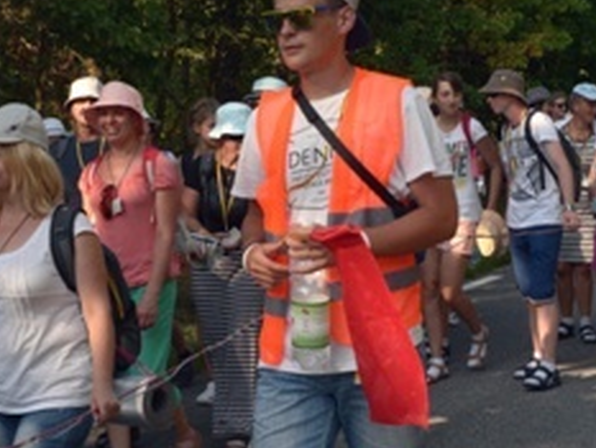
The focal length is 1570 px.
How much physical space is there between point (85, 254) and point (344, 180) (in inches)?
44.9

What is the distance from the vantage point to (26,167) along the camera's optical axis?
483cm

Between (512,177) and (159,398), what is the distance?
4.70 metres

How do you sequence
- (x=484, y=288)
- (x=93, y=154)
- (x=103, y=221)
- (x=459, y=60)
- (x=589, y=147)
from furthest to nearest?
(x=459, y=60), (x=484, y=288), (x=589, y=147), (x=93, y=154), (x=103, y=221)

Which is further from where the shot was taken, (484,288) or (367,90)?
(484,288)

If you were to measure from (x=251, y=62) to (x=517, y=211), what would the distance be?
12.4m

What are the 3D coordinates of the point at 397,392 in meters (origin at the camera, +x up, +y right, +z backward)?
(-0.41, 0.24, -3.86)

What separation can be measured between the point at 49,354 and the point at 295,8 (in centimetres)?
146

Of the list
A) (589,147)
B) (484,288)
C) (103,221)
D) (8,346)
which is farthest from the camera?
(484,288)

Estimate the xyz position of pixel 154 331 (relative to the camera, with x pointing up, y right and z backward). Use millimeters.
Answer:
(-495, -661, -7212)

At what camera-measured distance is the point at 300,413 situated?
3933 millimetres

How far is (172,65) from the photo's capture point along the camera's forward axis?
19650 mm

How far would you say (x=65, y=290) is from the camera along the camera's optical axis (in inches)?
188

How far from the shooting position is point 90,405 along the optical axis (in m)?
4.72

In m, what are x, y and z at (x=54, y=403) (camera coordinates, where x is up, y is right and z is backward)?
(-0.54, -0.73, -4.70)

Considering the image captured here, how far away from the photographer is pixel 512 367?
32.3 feet

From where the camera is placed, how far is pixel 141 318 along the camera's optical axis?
679cm

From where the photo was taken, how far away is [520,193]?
9589mm

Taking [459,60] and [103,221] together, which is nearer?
[103,221]

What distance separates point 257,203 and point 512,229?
18.7 feet

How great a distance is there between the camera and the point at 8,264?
15.7 feet

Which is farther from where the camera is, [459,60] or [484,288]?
[459,60]

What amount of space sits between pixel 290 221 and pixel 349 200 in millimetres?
171
